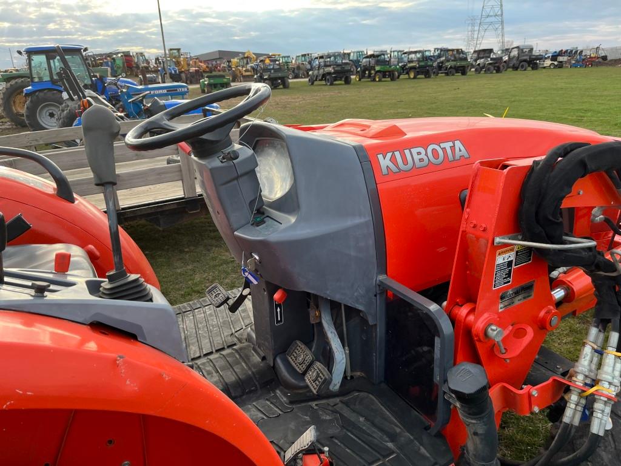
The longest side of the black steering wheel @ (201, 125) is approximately 0.4 m.
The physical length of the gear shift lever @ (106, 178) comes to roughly 0.4 m.
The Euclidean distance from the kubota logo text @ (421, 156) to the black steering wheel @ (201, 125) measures 0.7 m.
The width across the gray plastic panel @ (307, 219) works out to 0.4 m.
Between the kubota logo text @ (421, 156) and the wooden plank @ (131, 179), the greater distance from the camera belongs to the wooden plank.
